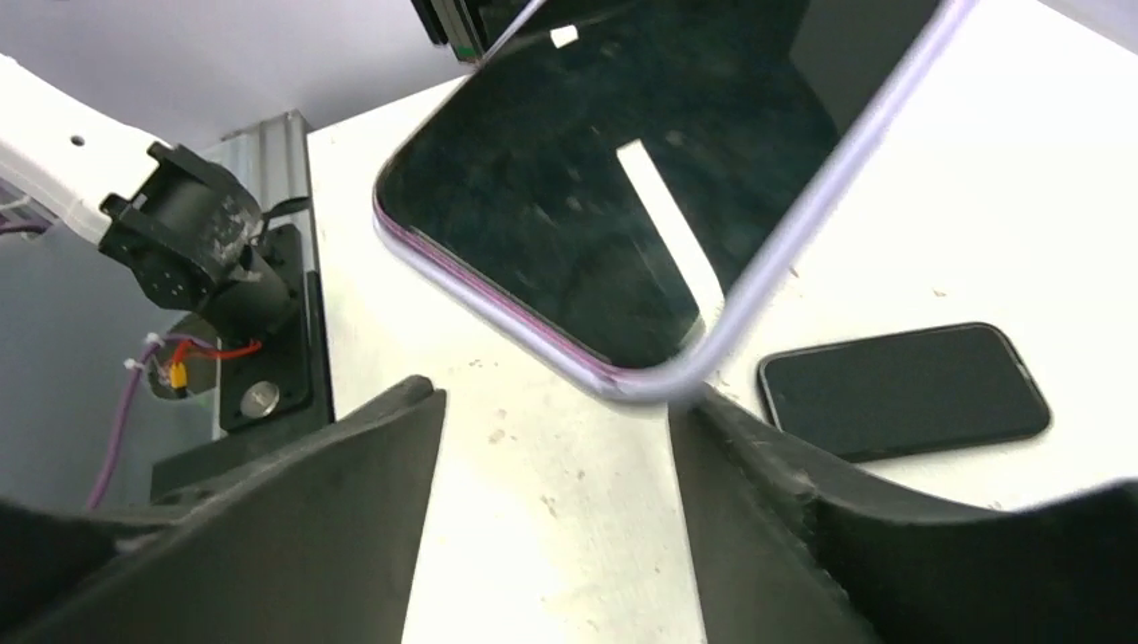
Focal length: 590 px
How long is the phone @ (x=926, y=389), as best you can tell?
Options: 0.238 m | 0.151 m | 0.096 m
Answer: 0.151 m
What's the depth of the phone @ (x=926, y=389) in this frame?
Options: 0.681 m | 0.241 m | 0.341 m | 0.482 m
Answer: 0.341 m
